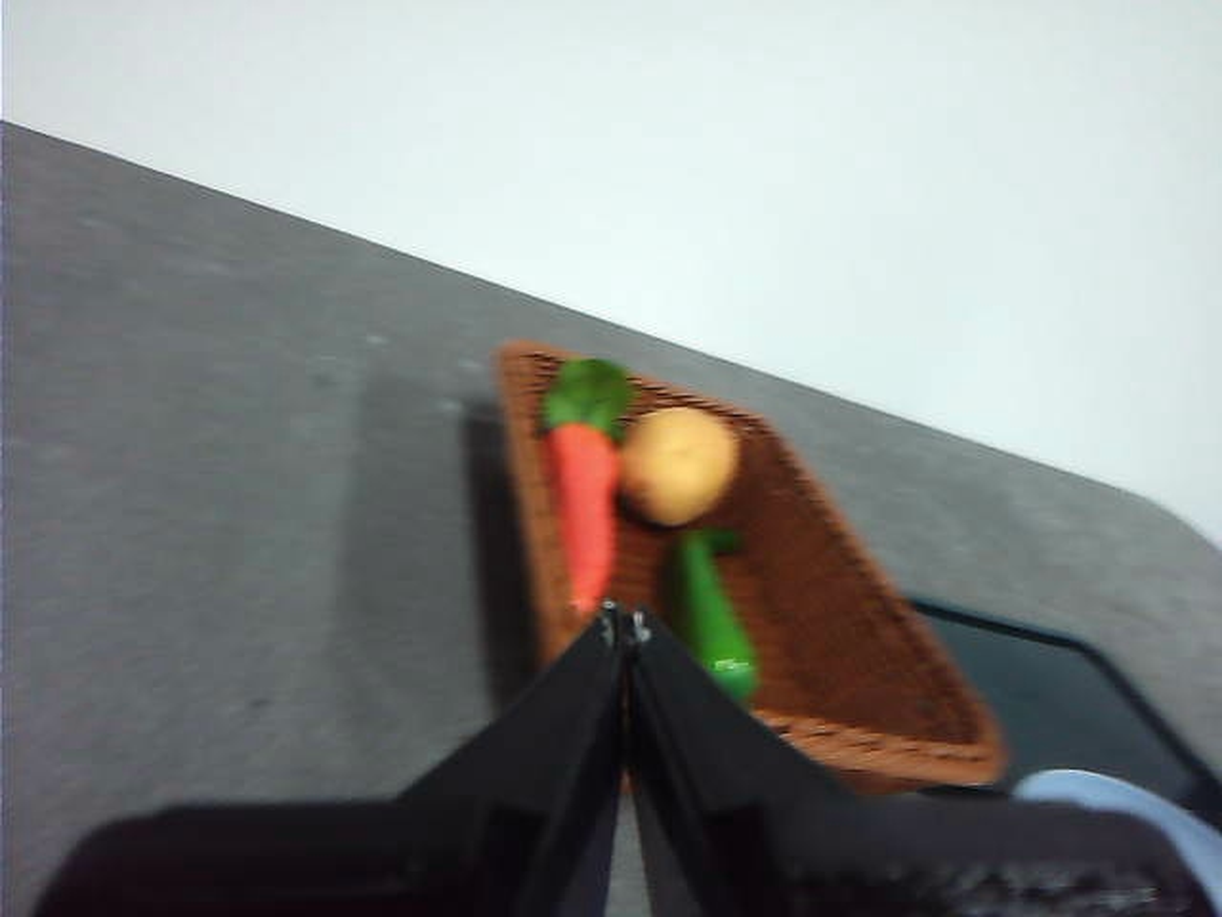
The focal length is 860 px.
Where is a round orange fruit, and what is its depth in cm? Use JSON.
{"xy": [678, 465], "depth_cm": 45.9}
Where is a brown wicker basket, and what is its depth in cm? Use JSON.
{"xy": [841, 734], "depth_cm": 30.9}
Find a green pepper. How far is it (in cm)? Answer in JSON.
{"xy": [711, 612], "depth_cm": 37.9}
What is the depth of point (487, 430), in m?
0.53
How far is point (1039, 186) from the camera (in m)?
0.85
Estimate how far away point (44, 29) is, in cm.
59.3
